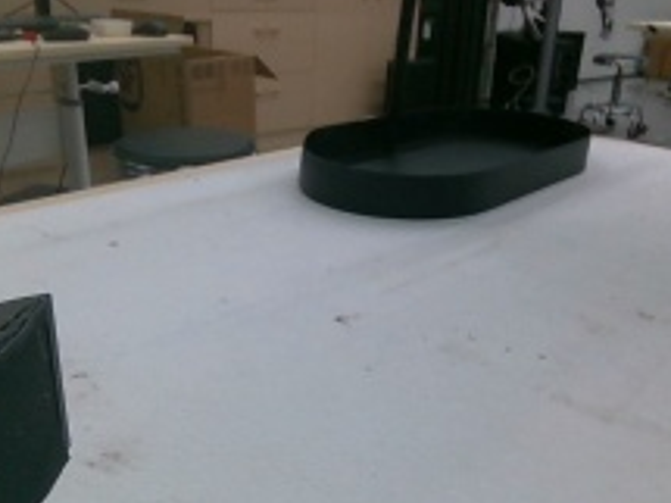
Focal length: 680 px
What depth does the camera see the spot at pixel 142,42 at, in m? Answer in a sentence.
The z-distance from the camera to the spot at pixel 142,42 is 1.623 m.

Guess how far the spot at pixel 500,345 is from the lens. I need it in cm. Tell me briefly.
The depth of the spot at pixel 500,345 is 29.2 cm.

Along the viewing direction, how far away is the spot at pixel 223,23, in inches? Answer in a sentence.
The spot at pixel 223,23 appears at a camera distance of 111.6 in.

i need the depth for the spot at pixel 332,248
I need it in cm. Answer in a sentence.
The spot at pixel 332,248 appears at a camera distance of 39.1 cm.

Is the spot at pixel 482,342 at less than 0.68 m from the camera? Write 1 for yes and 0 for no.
1

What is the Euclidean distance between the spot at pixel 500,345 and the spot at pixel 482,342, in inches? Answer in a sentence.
The distance separating the spot at pixel 500,345 and the spot at pixel 482,342 is roughly 0.3 in.

